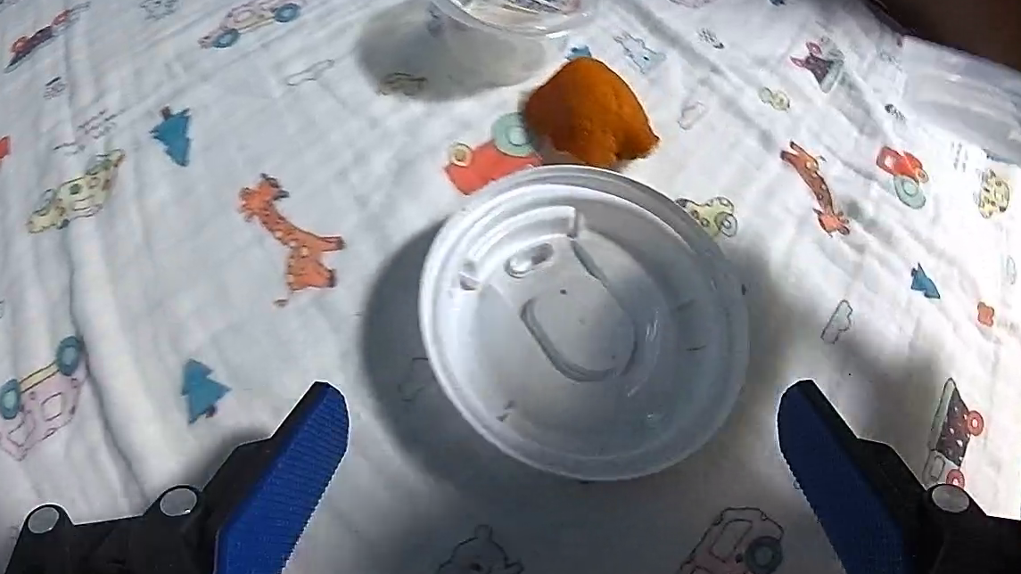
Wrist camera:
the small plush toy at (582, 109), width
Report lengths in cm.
4.2 cm, roughly.

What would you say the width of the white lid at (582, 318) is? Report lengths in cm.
Around 9.6 cm, I'd say.

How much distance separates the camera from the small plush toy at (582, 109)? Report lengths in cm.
It's roughly 19.4 cm from the lens.

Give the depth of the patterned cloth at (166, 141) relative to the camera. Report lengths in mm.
The patterned cloth at (166, 141) sits about 166 mm away.

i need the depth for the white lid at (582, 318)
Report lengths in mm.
Around 164 mm.

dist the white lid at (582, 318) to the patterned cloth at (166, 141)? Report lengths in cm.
Around 16.6 cm.

